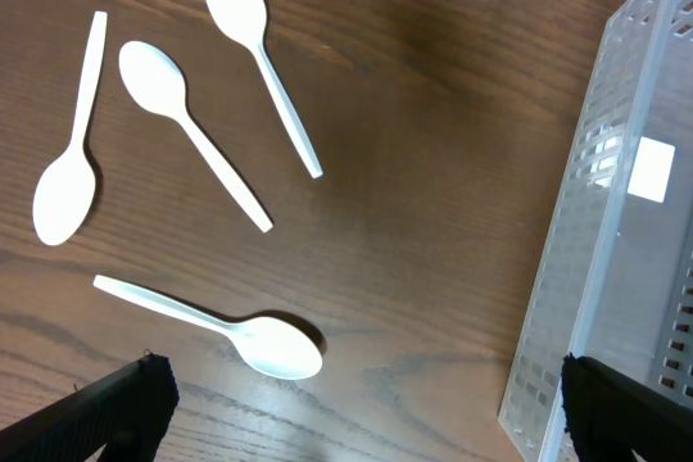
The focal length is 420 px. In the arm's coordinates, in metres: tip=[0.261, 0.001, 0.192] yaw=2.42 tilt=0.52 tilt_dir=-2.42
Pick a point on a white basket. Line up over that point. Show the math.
White basket: pixel (650, 302)
Where the gripper would land: (340, 296)
Gap right in the image ≈ 0.232 m
Gap up in the image ≈ -0.003 m
Image right, in the arm's axes = (cos(yaw), sin(yaw)) = (cos(2.42), sin(2.42)) = (-0.751, 0.661)
Image up, in the arm's axes = (-sin(yaw), cos(yaw)) = (-0.661, -0.751)
Move = gap right × image right + gap up × image up = 0.232 × (-0.751, 0.661) + (-0.003) × (-0.661, -0.751) = (-0.172, 0.156) m
New position = tip + move = (0.261, 0.001) + (-0.172, 0.156) = (0.089, 0.157) m
Distance to move = √((-0.172)² + 0.156²) = 0.232 m
Lined up to begin with (within 0.02 m)? 0.232 ≥ 0.02, so no
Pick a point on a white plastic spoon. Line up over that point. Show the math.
White plastic spoon: pixel (241, 27)
Where the gripper would land: (340, 296)
Gap right in the image ≈ -0.074 m
Gap up in the image ≈ 0.191 m
Image right, in the arm's axes = (cos(yaw), sin(yaw)) = (cos(2.42), sin(2.42)) = (-0.751, 0.661)
Image up, in the arm's axes = (-sin(yaw), cos(yaw)) = (-0.661, -0.751)
Move = gap right × image right + gap up × image up = -0.074 × (-0.751, 0.661) + 0.191 × (-0.661, -0.751) = (-0.071, -0.192) m
New position = tip + move = (0.261, 0.001) + (-0.071, -0.192) = (0.190, -0.191) m
Distance to move = √((-0.071)² + (-0.192)²) = 0.205 m
Lined up to begin with (within 0.02 m)? 0.205 ≥ 0.02, so no
